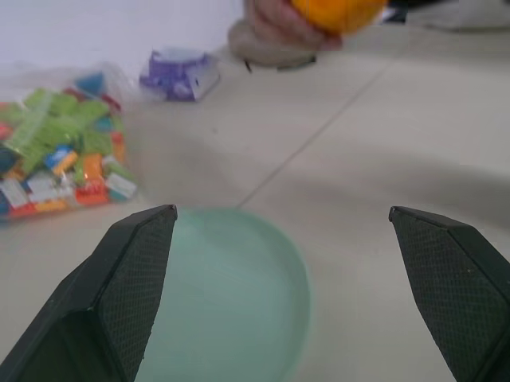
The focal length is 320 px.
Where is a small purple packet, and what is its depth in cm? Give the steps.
Pixel: (176, 75)
Edges: (142, 72), (219, 78)
Span in the image = sqrt((219 - 142)**2 + (78 - 72)**2) = 77 px
Actual span ~ 14.0 cm
Depth = focal length * actual span / span in the image = 320 * 14.0 / 77 = 58.2 cm
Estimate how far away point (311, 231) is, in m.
0.300
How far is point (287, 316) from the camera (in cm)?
23.6
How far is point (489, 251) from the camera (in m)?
0.066
